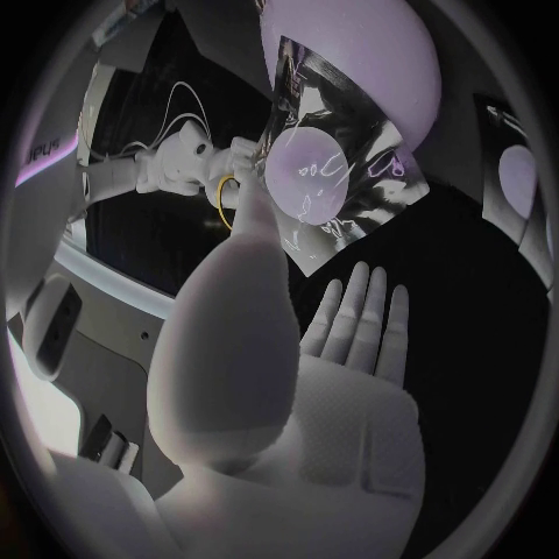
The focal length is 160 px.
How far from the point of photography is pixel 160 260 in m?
1.170

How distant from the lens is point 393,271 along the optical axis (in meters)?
0.519

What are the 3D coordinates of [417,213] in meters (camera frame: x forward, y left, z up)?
(0.465, -0.540, 0.211)

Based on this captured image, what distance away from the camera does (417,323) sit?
401 mm

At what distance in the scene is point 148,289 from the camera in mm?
1275

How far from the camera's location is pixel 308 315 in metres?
0.832

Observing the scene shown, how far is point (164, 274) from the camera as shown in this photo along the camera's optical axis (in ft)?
4.159

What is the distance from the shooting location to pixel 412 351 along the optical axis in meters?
0.390

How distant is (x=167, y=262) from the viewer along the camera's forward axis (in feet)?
3.967

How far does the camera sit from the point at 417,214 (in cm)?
46.4

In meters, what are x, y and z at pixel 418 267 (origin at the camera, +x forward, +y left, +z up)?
(0.437, -0.493, 0.037)
